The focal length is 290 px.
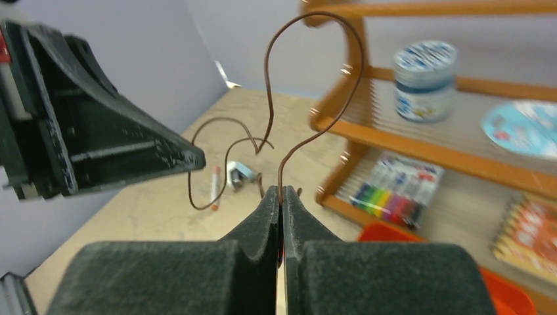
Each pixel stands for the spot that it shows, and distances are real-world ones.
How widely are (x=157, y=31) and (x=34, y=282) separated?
0.647 m

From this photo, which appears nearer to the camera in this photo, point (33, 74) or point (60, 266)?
point (33, 74)

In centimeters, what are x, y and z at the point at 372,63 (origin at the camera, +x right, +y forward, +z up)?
(17.2, 55.0, 19.1)

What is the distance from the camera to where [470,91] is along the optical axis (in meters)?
0.347

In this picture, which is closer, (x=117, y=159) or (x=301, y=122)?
(x=117, y=159)

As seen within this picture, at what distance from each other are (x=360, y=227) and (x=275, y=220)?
379 mm

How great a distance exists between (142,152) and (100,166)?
1.07 inches

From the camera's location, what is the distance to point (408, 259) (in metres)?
0.033

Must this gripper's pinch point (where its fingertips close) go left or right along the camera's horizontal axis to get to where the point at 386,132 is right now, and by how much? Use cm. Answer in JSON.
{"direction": "right", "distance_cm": 12.6}

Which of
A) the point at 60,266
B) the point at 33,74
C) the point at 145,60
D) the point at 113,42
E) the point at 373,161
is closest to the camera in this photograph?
the point at 33,74

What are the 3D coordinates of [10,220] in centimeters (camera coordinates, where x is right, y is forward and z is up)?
(-59.0, 60.9, -12.5)

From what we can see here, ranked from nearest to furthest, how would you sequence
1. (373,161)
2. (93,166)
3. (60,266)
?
(93,166) < (373,161) < (60,266)

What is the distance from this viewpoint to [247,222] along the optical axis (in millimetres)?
95

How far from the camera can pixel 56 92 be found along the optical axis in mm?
163

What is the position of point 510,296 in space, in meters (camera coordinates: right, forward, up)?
(0.240, 0.300, -0.143)

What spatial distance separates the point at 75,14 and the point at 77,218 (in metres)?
0.473

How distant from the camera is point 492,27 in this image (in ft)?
1.276

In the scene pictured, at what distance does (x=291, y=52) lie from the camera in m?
0.667

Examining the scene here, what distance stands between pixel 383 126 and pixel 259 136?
0.380 meters

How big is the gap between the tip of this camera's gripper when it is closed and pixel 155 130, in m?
0.100

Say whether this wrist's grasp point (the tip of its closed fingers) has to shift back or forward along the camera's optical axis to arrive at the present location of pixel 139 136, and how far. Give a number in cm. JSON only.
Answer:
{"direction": "forward", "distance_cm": 3.7}

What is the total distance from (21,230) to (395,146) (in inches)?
31.21

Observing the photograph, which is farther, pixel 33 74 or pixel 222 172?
pixel 222 172

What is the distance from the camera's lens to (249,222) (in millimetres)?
94

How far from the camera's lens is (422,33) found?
0.454 m

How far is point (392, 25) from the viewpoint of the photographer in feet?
1.563

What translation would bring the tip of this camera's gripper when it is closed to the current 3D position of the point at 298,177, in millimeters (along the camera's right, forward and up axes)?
(30, 408, -15)
